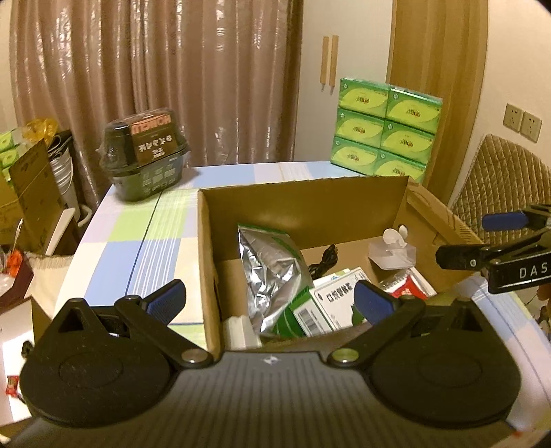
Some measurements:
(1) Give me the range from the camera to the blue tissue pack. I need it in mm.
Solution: No blue tissue pack in view.
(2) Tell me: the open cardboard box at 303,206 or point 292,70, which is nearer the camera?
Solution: open cardboard box at 303,206
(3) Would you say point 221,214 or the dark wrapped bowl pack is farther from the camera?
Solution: dark wrapped bowl pack
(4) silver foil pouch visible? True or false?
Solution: True.
